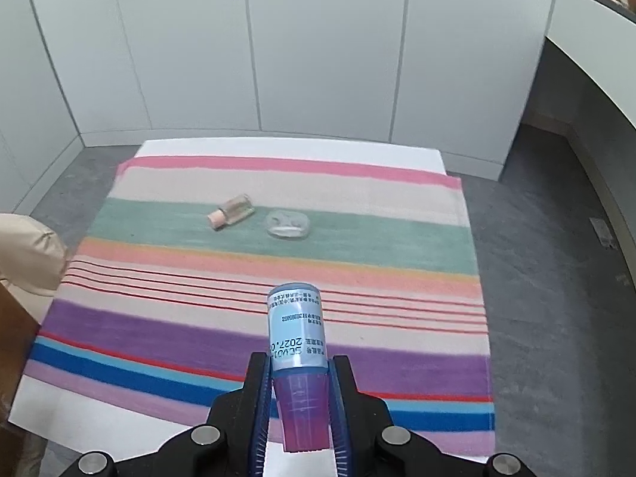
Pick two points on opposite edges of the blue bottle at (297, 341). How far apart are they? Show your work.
Real size: about 5.9 cm
Opposite edges: (292, 282), (307, 451)
Size in the image = sqrt((307 - 292)^2 + (451 - 282)^2) = 170 px
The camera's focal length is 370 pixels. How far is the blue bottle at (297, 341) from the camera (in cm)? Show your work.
Depth = focal length * real size / size in the image = 370 * 5.9 / 170 = 12.8 cm
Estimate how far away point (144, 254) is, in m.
0.470
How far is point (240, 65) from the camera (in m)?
1.085
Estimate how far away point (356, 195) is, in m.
0.520
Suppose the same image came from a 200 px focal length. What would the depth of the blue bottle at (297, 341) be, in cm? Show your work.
Depth = focal length * real size / size in the image = 200 * 5.9 / 170 = 6.9 cm
